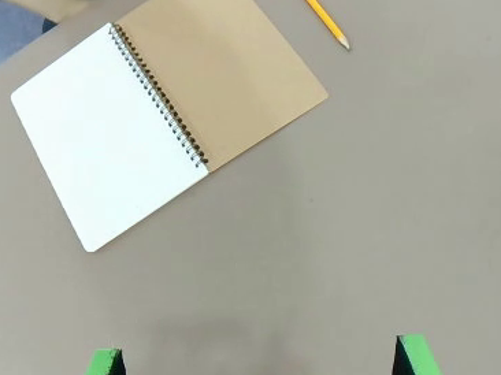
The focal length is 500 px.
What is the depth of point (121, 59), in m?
0.503
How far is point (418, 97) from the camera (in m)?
0.445
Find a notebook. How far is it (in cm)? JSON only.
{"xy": [167, 96], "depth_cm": 49.0}
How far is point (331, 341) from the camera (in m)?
0.417
